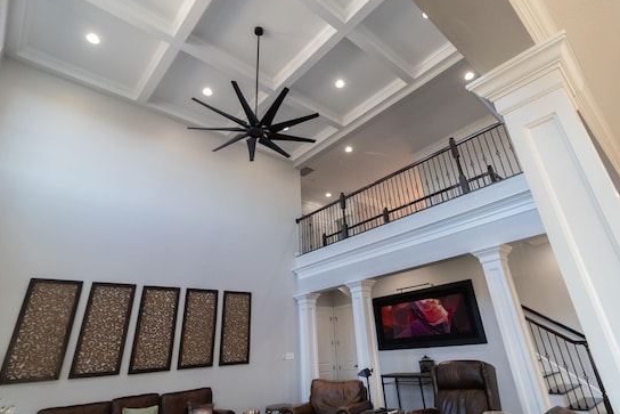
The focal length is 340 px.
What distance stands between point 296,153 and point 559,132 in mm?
6605

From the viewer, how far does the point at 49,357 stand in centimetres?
431

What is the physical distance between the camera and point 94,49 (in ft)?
16.9

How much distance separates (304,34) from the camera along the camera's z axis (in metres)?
5.02

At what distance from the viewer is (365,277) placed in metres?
5.66

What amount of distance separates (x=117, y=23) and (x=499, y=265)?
6.04 meters

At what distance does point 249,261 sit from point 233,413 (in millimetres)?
2475

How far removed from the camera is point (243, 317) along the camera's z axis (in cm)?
602

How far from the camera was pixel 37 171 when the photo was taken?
4841 millimetres

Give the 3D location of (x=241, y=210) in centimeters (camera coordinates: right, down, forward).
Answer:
(-136, 6, 683)

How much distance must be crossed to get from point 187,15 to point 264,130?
1817mm

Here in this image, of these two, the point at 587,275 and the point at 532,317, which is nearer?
the point at 587,275

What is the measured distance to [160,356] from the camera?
505 centimetres

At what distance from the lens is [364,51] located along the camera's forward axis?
5.33 m

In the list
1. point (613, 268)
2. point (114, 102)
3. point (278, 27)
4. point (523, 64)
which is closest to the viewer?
point (613, 268)

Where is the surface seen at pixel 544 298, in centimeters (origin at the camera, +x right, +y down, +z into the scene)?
(404, 157, 562)

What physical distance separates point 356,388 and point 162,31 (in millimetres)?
5749

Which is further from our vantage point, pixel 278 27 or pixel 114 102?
pixel 114 102

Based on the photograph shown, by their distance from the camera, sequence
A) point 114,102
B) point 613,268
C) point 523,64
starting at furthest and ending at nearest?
1. point 114,102
2. point 523,64
3. point 613,268

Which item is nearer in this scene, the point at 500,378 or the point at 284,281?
the point at 500,378

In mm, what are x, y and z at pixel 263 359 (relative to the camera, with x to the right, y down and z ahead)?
(-786, 2649, 6015)

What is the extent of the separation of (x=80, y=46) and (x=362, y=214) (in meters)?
6.93

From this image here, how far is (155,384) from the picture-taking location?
4.91 metres
